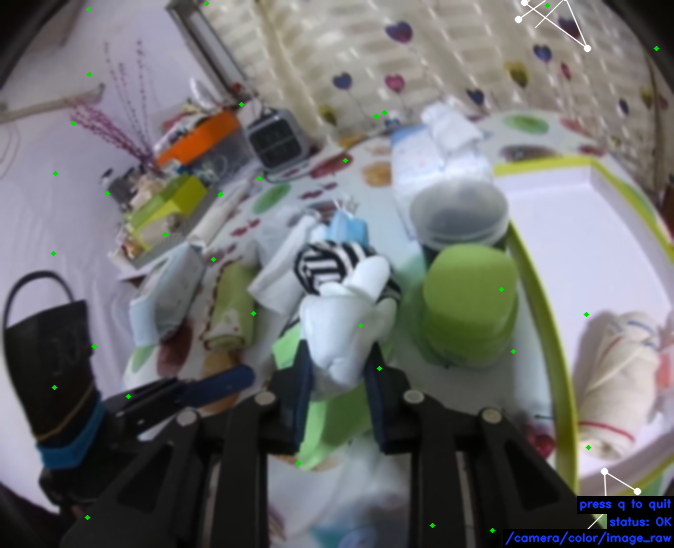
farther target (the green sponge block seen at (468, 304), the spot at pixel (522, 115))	spot at pixel (522, 115)
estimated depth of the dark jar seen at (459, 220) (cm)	14.3
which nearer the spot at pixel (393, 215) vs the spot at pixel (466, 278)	spot at pixel (466, 278)
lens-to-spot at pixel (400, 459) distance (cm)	12.3
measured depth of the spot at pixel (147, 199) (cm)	56.6
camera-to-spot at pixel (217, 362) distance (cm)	23.9
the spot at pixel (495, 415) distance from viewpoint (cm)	6.3
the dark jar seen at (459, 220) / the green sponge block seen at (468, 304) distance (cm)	6.2
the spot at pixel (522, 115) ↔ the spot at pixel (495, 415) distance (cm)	51.1
